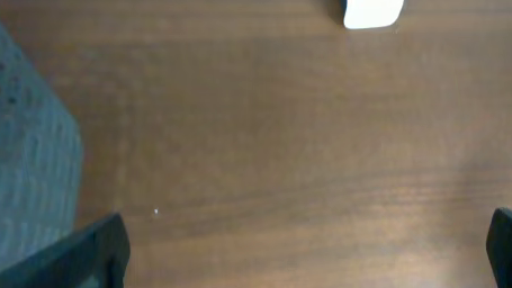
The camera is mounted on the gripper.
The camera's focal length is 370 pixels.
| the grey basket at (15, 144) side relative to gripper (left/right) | left |
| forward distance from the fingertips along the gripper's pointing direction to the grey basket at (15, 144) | 6.6 inches |
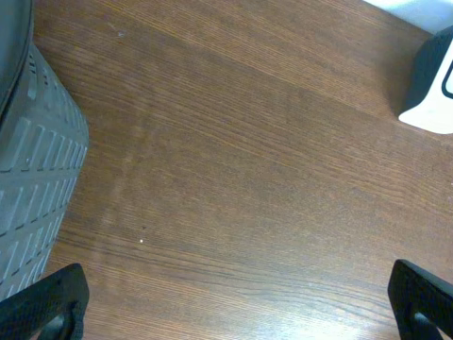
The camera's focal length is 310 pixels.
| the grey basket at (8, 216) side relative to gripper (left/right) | left |
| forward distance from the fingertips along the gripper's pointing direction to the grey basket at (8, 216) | 2.6 inches |
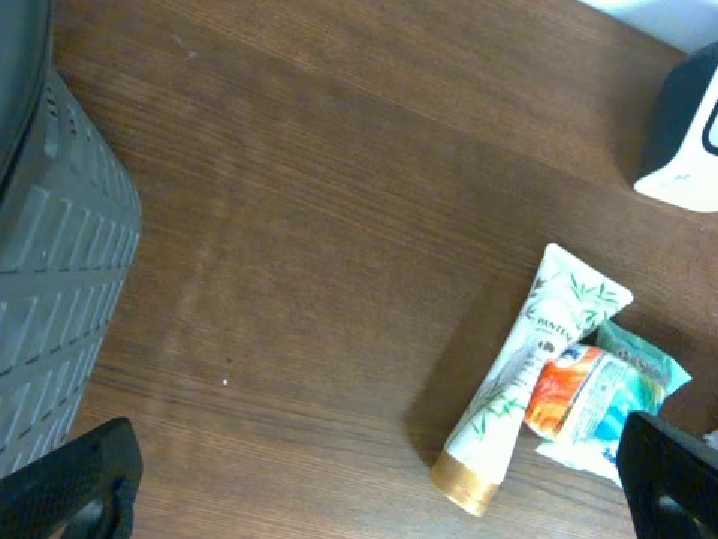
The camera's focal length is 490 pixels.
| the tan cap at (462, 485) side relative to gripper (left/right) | right |
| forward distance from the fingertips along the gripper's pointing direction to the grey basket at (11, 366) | 2.5 inches |
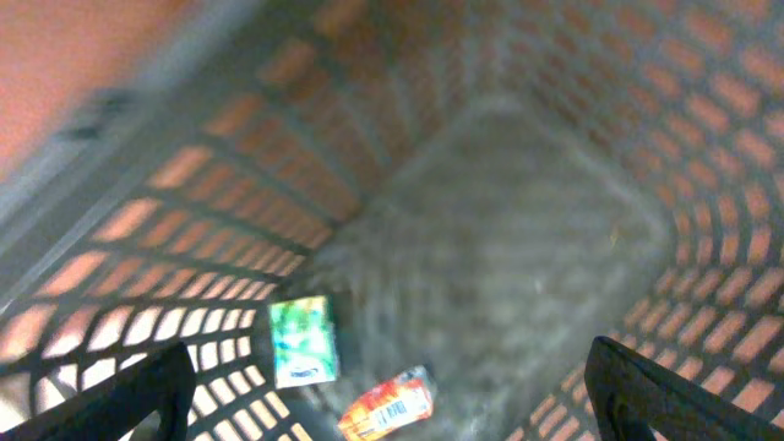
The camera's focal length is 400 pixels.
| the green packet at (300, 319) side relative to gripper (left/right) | left |
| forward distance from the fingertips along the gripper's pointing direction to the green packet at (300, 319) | 7.9 inches |
